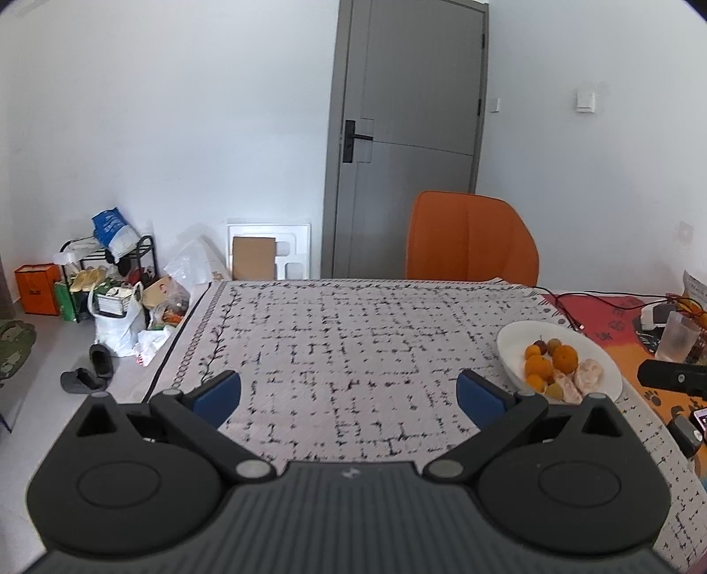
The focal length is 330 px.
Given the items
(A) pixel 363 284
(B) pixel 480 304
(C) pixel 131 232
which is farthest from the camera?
(C) pixel 131 232

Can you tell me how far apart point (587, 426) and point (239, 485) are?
0.092 m

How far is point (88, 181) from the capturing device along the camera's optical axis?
4.663ft

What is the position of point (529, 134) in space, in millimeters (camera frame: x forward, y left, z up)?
(1235, -831, 748)

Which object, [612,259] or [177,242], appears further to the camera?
[177,242]

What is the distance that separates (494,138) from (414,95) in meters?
0.499

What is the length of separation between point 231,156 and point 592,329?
172.0 cm

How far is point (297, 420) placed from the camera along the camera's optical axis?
0.316 m

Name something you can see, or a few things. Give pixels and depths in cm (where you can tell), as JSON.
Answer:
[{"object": "orange chair", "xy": [471, 241], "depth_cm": 93.7}, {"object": "plate", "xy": [513, 340], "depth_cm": 43.3}, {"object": "shoe rack", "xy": [111, 274], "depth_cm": 151.3}, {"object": "cup", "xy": [674, 338]}]

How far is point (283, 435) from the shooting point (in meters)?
0.296

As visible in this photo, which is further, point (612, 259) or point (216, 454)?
point (612, 259)

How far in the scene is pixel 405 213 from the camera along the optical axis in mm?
1813

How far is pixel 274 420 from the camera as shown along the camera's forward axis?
0.312 metres

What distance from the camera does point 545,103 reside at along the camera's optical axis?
1.075 meters

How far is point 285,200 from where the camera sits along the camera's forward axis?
1.705 m

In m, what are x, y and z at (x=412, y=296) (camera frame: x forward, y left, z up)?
(0.597, -0.114, -0.002)

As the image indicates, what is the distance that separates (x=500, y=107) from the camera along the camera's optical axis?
1424 mm

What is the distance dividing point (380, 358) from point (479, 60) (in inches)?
75.43
